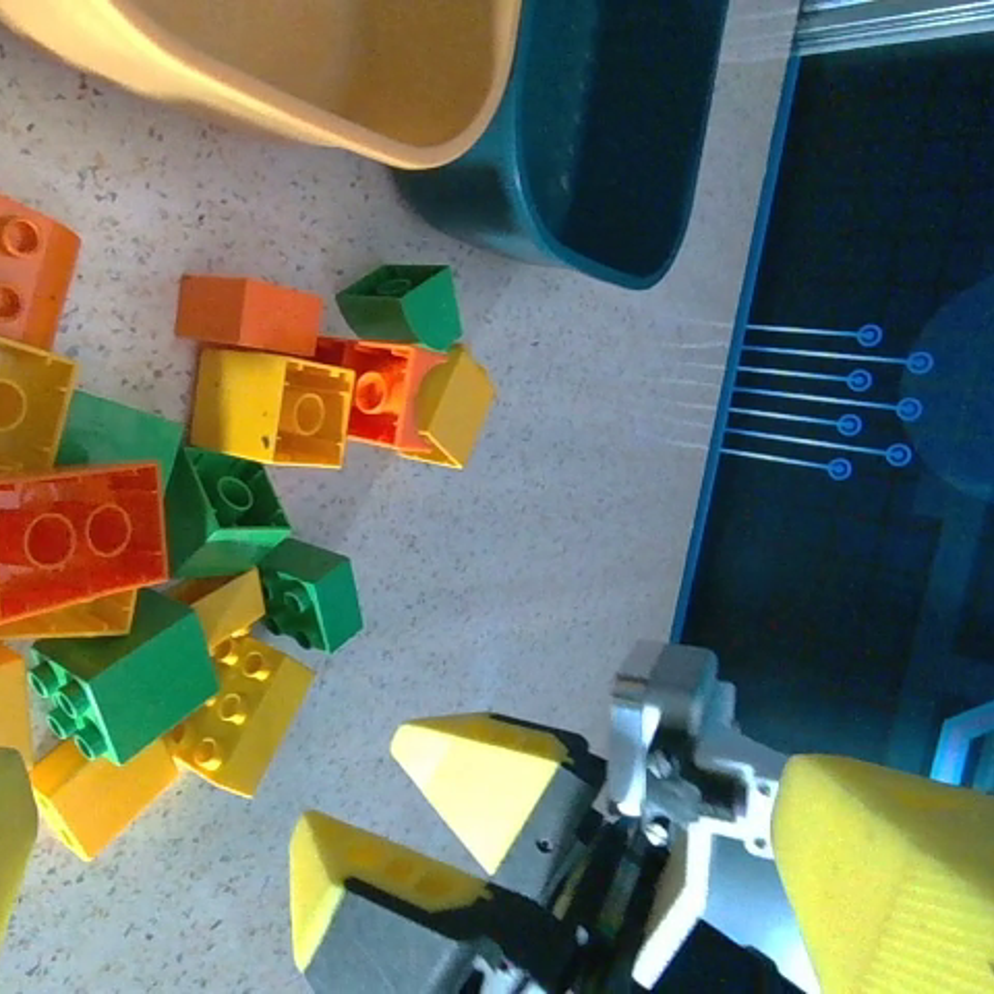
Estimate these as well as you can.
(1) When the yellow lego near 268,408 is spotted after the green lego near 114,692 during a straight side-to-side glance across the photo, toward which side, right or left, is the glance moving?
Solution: Right
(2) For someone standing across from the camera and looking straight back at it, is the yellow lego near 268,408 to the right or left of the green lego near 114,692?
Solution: Left
